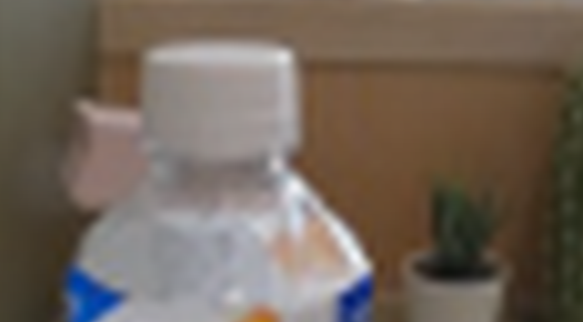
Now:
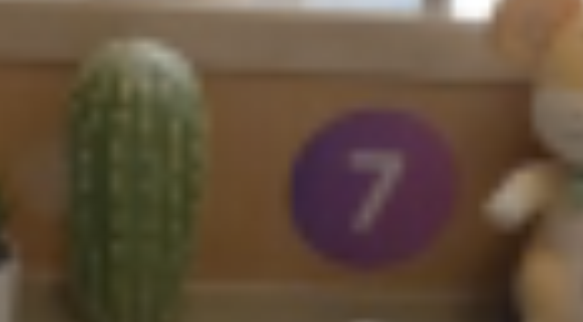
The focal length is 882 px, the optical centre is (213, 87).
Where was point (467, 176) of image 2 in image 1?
out of view
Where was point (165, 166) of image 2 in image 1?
out of view
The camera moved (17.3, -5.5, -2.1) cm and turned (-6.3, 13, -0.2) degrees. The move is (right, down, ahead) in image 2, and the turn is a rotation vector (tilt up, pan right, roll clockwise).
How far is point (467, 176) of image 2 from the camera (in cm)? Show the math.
Match in image 1: out of view, so can't triangulate
Estimated depth: about 59.1 cm
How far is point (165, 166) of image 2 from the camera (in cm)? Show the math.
Match in image 1: out of view, so can't triangulate
Estimated depth: about 50.7 cm
